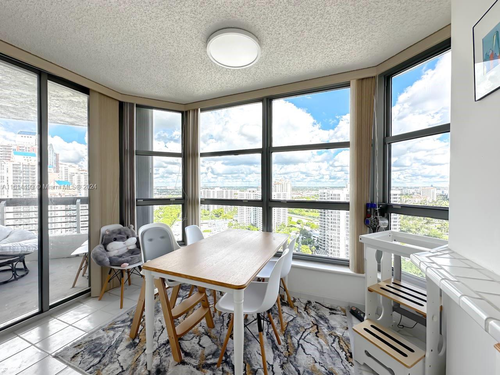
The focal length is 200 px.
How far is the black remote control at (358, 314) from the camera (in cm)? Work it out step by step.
Edges: (349, 307), (364, 319)
Physical span across the view: about 19.5 cm
Apparent span = sqrt((364 - 349)^2 + (319 - 307)^2) = 19 px
Distance = focal length * physical span / apparent span = 200 * 19.5 / 19 = 205.3 cm
